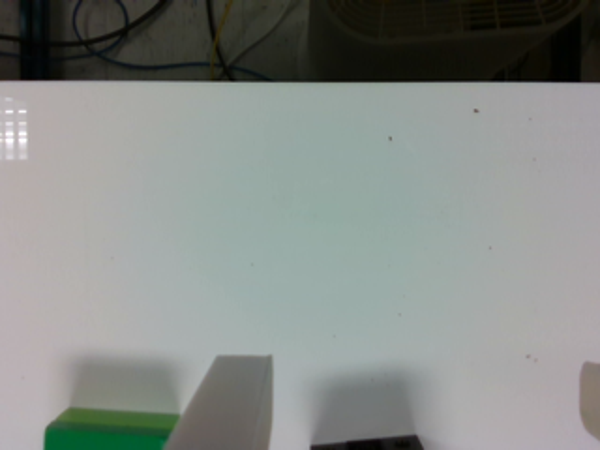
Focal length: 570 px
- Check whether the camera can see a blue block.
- No
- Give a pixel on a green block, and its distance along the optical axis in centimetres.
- (107, 432), 28 cm
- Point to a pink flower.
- Can't see any pink flower
